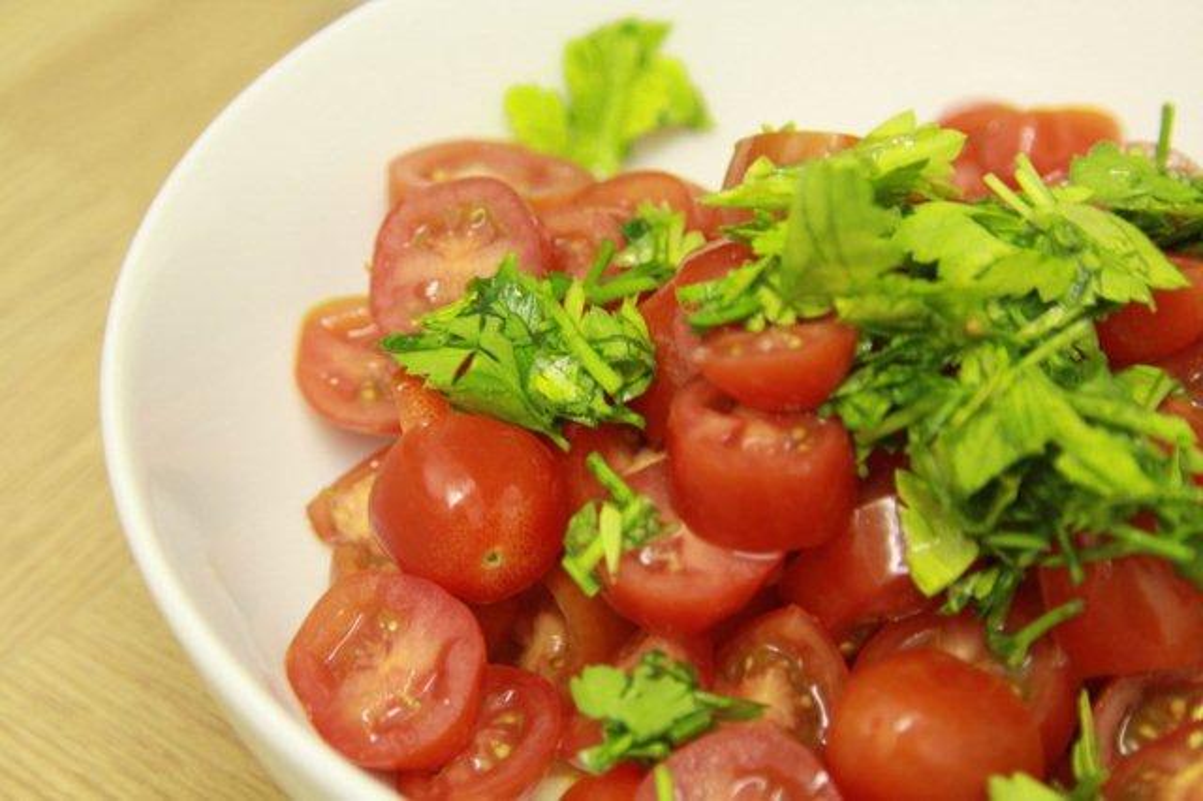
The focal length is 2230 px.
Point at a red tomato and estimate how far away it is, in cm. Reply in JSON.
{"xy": [485, 164], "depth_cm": 33.4}
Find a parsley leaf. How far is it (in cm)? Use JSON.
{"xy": [608, 96], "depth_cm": 34.2}
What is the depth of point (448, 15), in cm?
33.7
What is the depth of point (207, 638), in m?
0.265
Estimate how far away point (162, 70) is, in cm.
39.3
